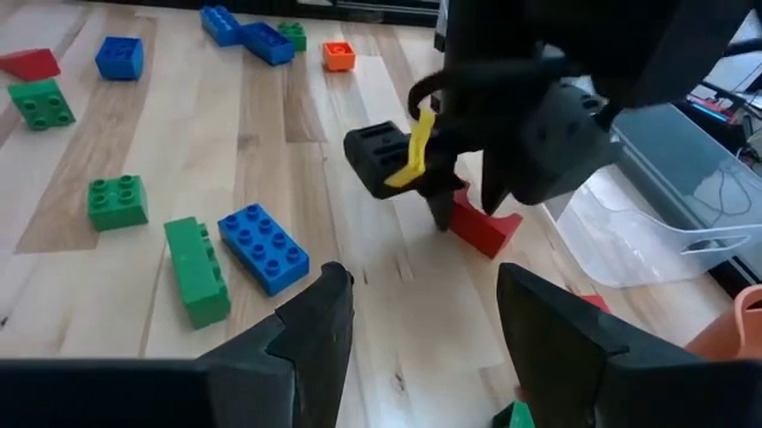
further back: the blue block near (260, 244) or the green block near (203, 285):
the blue block
the blue block near (260, 244) size along longest axis:
6.7 centimeters
estimated width of the blue block near (260, 244):
3.5 centimeters
the green block near (203, 285) maximum length:
7.0 centimeters
